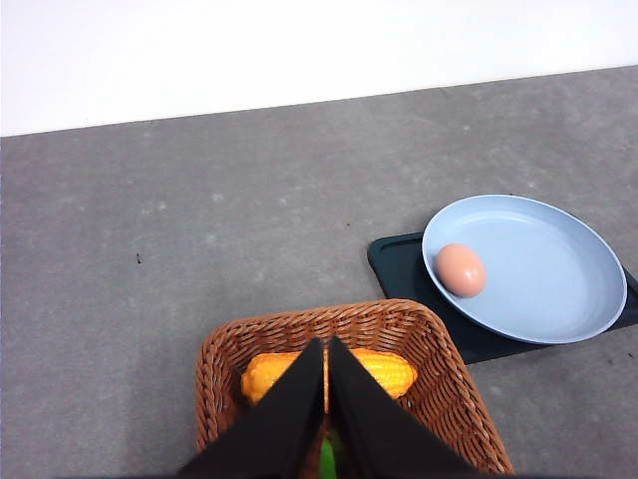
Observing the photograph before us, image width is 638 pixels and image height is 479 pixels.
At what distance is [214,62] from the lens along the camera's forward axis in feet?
2.178

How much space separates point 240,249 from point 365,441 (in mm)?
453

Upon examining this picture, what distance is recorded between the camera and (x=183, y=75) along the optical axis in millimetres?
663

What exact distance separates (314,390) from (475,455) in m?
0.277

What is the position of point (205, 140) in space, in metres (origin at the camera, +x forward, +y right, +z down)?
(0.670, -0.186, -0.146)

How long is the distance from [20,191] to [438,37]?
2.160 ft

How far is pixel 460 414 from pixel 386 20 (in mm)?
597

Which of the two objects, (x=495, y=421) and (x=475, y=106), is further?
(x=475, y=106)

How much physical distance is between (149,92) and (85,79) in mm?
82

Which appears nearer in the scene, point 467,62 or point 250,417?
point 250,417

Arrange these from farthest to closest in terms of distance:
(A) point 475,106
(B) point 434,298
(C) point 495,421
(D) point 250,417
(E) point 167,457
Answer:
(A) point 475,106
(B) point 434,298
(C) point 495,421
(E) point 167,457
(D) point 250,417

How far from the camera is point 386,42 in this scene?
0.734 metres

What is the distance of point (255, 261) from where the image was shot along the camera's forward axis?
50.3 cm

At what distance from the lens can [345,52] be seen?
72.1 centimetres

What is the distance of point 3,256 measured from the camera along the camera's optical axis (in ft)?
1.597

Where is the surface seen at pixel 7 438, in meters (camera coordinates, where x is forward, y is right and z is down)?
(0.354, -0.255, 0.157)

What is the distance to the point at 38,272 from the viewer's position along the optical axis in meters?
0.474

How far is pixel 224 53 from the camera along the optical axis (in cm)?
65.9

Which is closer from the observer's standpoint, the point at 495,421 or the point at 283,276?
the point at 495,421

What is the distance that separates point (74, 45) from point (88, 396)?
0.454m

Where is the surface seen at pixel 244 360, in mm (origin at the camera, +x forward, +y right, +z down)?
(372, -71, 100)

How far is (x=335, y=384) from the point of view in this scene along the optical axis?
0.326 ft

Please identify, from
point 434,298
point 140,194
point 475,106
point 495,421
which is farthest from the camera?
point 475,106
